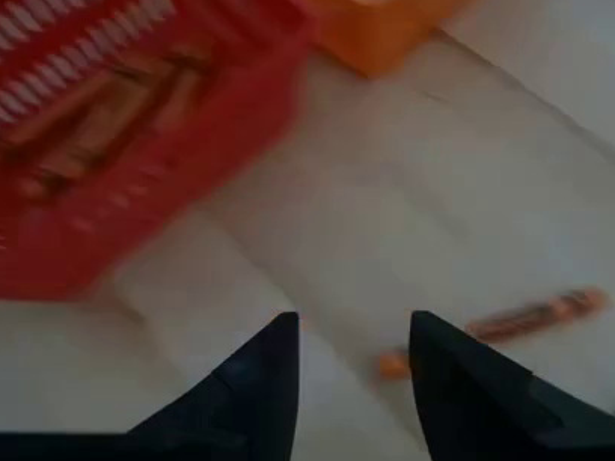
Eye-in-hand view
- The spot at pixel x=463, y=455 and the spot at pixel x=95, y=422: distance in mm? A rough figure will do.
- Approximately 144 millimeters.
- What's the distance from my viewpoint to the spot at pixel x=510, y=255 in mm? A rough figure will do.
- Approximately 183 millimeters.
- Please give distance of the spot at pixel x=510, y=255 from the spot at pixel x=356, y=219. [mm] A rough figure will do.
- Approximately 60 millimeters.
